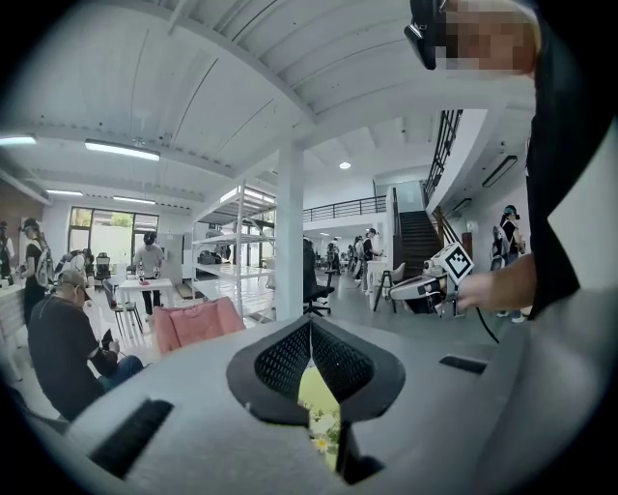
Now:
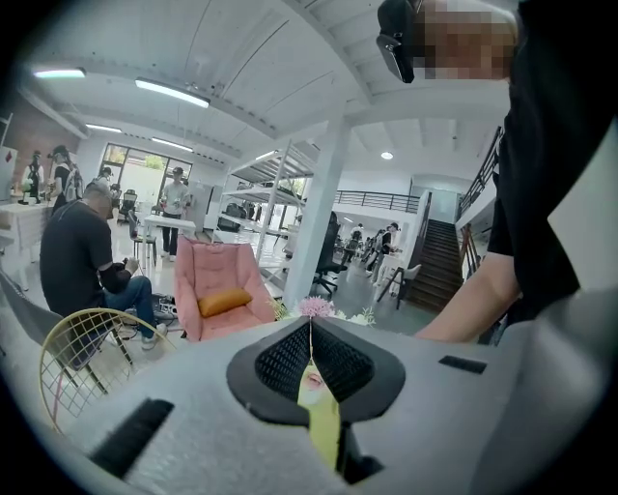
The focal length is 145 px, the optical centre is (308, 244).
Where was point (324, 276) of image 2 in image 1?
[314, 303]
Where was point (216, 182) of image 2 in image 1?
[186, 229]
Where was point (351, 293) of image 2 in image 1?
[346, 309]
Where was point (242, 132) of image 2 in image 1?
[200, 176]
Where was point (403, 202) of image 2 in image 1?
[371, 204]
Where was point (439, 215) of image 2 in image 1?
[408, 206]
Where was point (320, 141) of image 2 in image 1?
[278, 169]
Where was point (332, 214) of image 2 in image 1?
[304, 240]
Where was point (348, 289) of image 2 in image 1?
[342, 306]
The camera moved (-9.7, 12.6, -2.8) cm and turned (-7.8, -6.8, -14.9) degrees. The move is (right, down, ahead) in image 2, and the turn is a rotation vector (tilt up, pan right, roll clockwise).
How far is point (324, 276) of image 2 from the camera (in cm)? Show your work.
In image 1: (314, 303)
Lens distortion: small
Corrected for the turn = (314, 303) rotated by (7.8, 6.8, 14.9) degrees = (318, 283)
Parallax in y = 283 - 276 = 7 px, too small to triangulate
Estimated depth ≈ 232.9 cm
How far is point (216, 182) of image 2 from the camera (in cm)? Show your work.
In image 1: (186, 229)
Lens distortion: too large to triangulate
Estimated depth ≈ 481.8 cm
